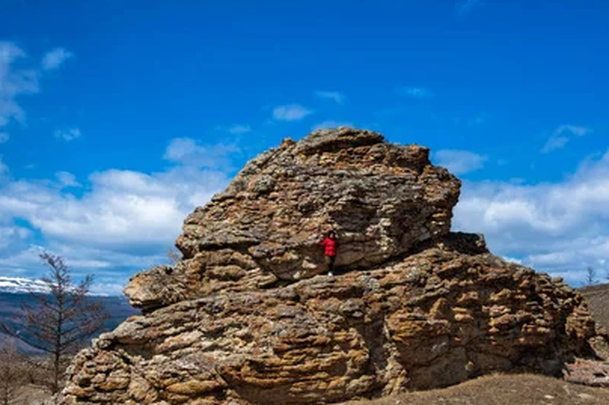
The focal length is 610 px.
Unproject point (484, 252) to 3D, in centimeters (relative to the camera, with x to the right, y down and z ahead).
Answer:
(862, 239, 2871)

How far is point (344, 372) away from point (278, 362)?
96.6 inches

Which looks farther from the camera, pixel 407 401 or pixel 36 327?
pixel 36 327

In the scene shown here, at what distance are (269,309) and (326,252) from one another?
3252 mm

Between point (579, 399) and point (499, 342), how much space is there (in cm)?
367

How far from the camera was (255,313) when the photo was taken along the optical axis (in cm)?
2195

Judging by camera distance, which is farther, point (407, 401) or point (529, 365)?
point (529, 365)

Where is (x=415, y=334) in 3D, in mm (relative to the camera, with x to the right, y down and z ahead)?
(4136, 4955, 22366)

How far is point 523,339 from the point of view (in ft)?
82.3

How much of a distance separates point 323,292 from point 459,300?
5700 millimetres

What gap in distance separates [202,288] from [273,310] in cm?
387

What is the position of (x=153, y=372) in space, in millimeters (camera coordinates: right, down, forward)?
(-5350, 6032, 21421)

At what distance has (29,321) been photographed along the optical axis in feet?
106

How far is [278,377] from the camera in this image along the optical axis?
20801mm

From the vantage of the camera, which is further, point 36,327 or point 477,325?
point 36,327

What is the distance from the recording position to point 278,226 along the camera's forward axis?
80.3 ft

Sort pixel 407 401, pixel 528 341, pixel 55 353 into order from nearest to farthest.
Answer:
pixel 407 401
pixel 528 341
pixel 55 353

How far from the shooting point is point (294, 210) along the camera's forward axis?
24.6 metres

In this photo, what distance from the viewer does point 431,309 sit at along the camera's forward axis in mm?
23048

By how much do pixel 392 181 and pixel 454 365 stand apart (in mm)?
7884

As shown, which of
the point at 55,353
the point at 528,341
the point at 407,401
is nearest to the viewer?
the point at 407,401

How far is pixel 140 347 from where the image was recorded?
22266mm

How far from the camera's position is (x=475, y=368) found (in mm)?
24168
